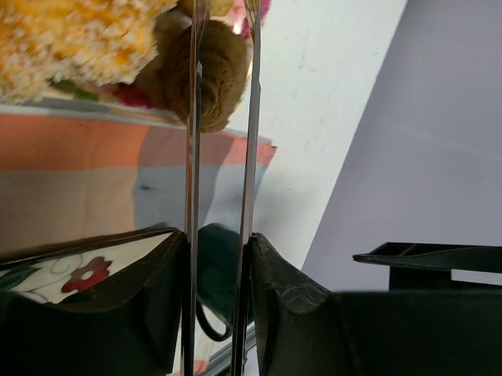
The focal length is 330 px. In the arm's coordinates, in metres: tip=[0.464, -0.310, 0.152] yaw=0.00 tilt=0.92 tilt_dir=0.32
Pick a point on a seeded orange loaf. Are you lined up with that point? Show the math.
Seeded orange loaf: at (28, 43)
Spot straight below the gripper: (77, 160)
Offset right in the picture ≈ -0.035 m
Offset up in the picture ≈ 0.083 m
Picture right, in the arm's axes = (cos(yaw), sin(yaw)) = (cos(0.00), sin(0.00)) = (1.000, 0.000)
Picture up, in the arm's axes = (-sin(yaw), cos(yaw)) = (0.000, 1.000)
Move = offset right * picture right + offset up * picture up = -0.035 * (1.000, 0.000) + 0.083 * (0.000, 1.000) = (-0.035, 0.083) m
Goal = tip + move = (0.464, -0.310) + (-0.035, 0.083) = (0.429, -0.227) m
Length of the move = sqrt((-0.035)^2 + 0.083^2) = 0.090 m
Lined up (within 0.02 m)? 0.090 >= 0.02, so no
